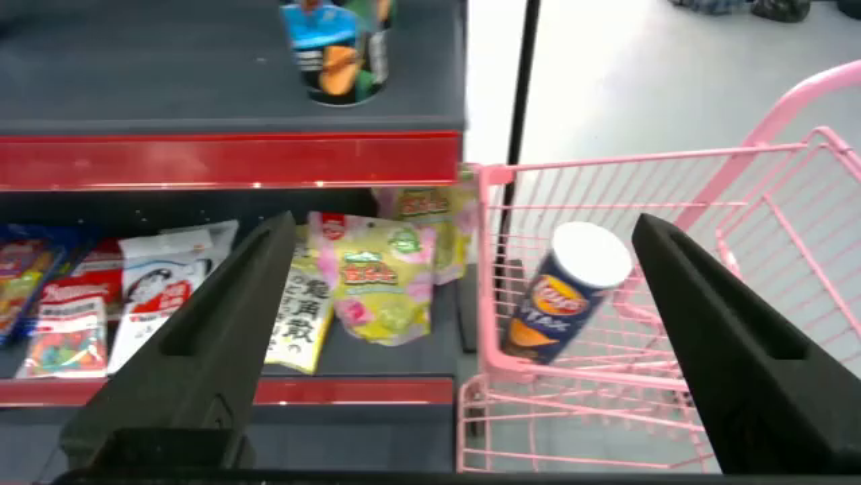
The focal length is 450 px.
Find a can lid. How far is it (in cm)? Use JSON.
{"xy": [593, 256], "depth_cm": 39.6}
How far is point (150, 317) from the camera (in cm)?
67.7
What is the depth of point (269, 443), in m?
0.952
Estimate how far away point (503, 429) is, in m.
1.049
